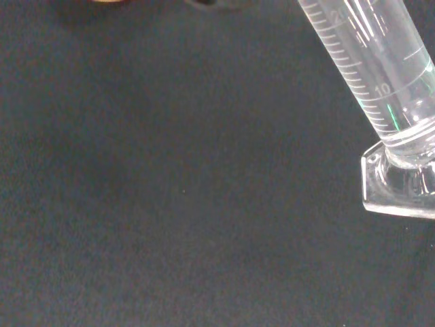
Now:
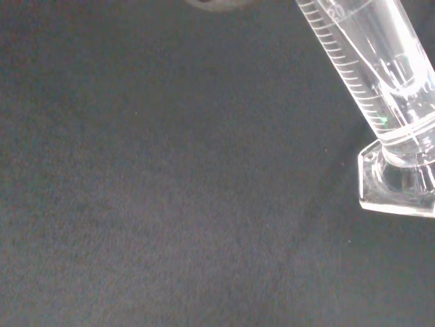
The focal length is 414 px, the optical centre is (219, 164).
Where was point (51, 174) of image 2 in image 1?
[97, 258]
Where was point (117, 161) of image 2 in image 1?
[164, 243]
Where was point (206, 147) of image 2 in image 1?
[260, 227]
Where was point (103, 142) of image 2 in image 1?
[150, 223]
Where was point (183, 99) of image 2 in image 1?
[232, 175]
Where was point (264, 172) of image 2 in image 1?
[330, 256]
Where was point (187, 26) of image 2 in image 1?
[233, 105]
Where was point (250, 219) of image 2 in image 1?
[320, 317]
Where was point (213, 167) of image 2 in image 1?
[269, 250]
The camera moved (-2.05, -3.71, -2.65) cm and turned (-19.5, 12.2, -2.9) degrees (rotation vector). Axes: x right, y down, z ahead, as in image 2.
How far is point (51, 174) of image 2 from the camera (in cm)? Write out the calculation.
Same point in image 1: (97, 258)
Lens distortion: small
Corrected for the turn = (97, 258) rotated by (19.5, -12.2, 2.9) degrees = (-6, 108)
Disparity in y = 108 - 174 = -66 px
Pixels from centre = 108 - 164 = -56 px
Depth = (focal length × move down - pixels from centre × move ahead) / disparity = (414 × (-3.71) - (-56) × (-2.65)) / (-66) = (-1535.94 - 148.4) / (-66) = -1684.34 / (-66) = 25.5 cm
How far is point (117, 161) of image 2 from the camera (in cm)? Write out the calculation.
Same point in image 1: (164, 243)
Lens distortion: small
Corrected for the turn = (164, 243) rotated by (19.5, -12.2, 2.9) degrees = (69, 95)
Disparity in y = 95 - 161 = -66 px
Pixels from centre = 95 - 164 = -69 px
Depth = (focal length × move down - pixels from centre × move ahead) / disparity = (414 × (-3.71) - (-69) × (-2.65)) / (-66) = (-1535.94 - 182.85) / (-66) = -1718.79 / (-66) = 26.0 cm
